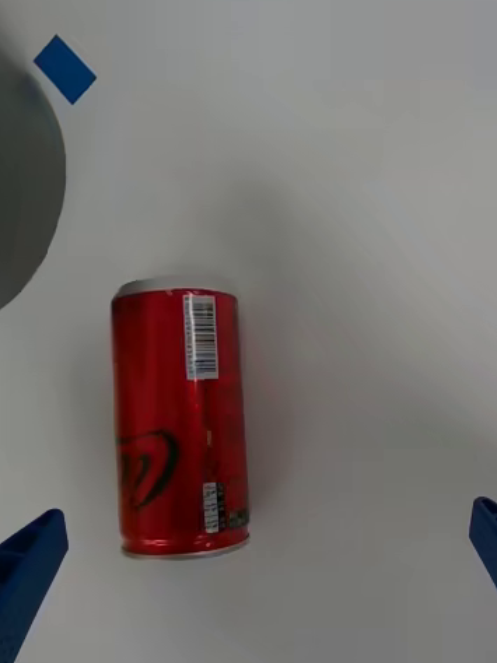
Q1. From the camera, how far is the surface at <304, 452>?
A1. roughly 236 millimeters

Q2. what is distance between the surface at <304, 452> and the can near <181, 420>
A2. roughly 63 millimeters

Q3. In this picture, how far from the camera is the can near <181, 420>?
A3. roughly 201 millimeters

Q4. Judge whether the surface at <114, 120> lies more than 100 millimeters away from the camera.
A4. yes

